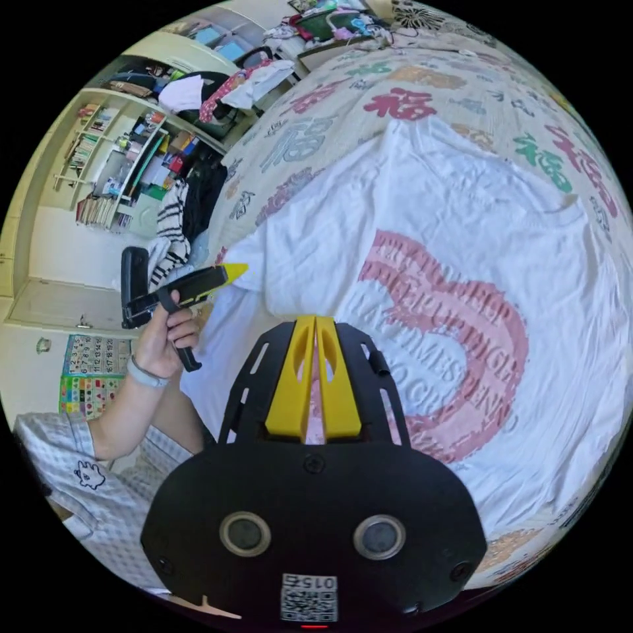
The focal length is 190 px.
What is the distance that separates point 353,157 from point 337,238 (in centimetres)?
18.8

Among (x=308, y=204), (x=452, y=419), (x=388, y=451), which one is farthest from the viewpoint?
(x=308, y=204)

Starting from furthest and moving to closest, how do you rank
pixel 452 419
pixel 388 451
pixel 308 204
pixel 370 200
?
pixel 308 204 → pixel 370 200 → pixel 452 419 → pixel 388 451

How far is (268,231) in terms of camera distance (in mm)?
350

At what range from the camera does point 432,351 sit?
0.211 metres

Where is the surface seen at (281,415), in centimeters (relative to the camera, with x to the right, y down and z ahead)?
(-1.4, 3.5, 6.3)

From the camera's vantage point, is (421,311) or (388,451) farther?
(421,311)

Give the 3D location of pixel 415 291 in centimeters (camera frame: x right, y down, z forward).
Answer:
(12.7, -4.2, 22.4)

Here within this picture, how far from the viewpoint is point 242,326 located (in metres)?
0.383

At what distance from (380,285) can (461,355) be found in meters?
0.145

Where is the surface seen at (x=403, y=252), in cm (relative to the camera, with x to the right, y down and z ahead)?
(11.6, -9.8, 23.1)

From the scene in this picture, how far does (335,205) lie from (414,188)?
13.5 centimetres

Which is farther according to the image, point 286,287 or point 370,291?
point 286,287

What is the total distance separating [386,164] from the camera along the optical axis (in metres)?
0.238

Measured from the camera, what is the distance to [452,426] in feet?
0.604

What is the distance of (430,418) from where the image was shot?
0.203 metres

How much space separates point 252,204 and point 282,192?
10.3 centimetres

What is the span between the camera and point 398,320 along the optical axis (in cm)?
23.4

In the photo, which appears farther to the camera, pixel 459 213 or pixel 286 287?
pixel 286 287

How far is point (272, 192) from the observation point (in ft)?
1.218

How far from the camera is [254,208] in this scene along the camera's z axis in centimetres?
40.0

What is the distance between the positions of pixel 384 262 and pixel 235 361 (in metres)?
0.364

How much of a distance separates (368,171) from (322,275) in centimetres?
20.8
